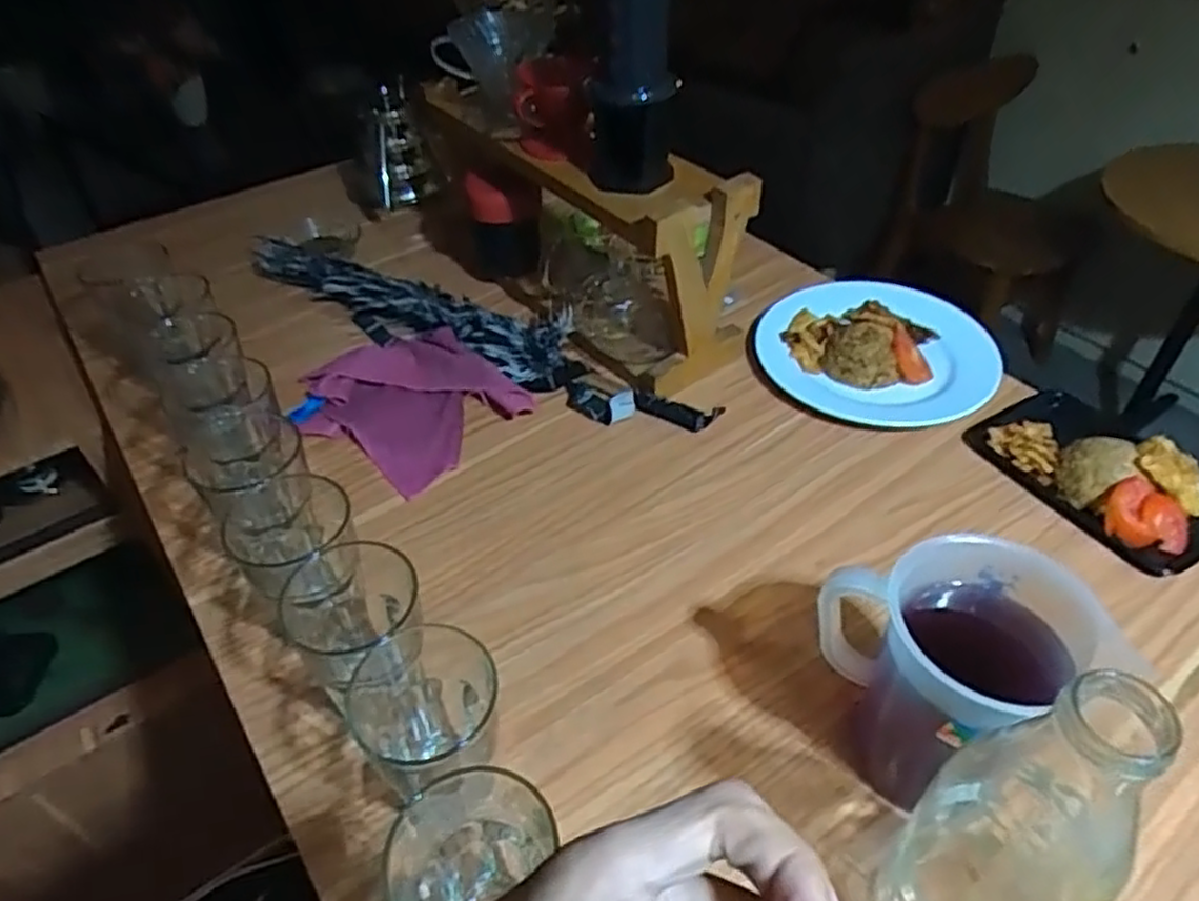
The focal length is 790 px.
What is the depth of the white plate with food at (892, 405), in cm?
86.3
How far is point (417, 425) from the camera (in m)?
0.803
